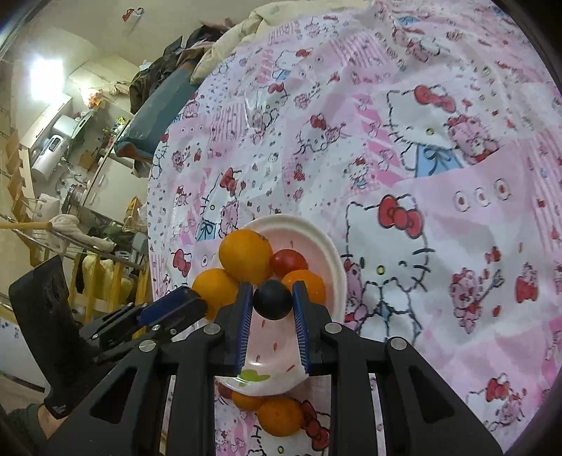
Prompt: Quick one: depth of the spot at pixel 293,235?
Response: I'd say 23.1 centimetres.

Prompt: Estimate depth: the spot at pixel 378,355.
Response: The spot at pixel 378,355 sits about 6.3 centimetres away.

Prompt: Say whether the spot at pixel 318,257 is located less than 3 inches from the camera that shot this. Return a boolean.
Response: False

